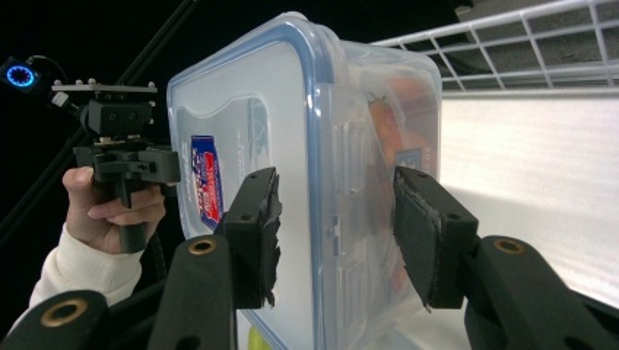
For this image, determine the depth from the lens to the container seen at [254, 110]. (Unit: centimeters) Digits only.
13.4
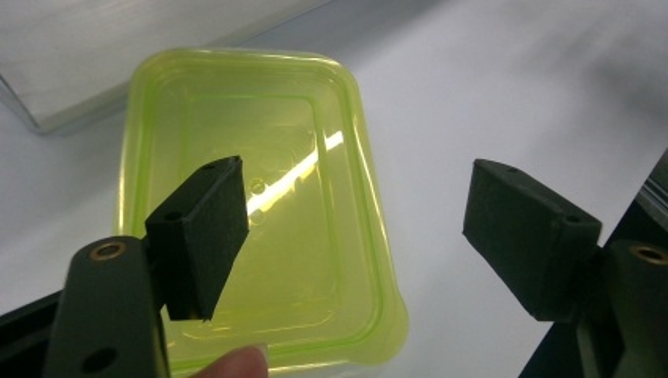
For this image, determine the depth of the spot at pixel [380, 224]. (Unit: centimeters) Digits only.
15.5
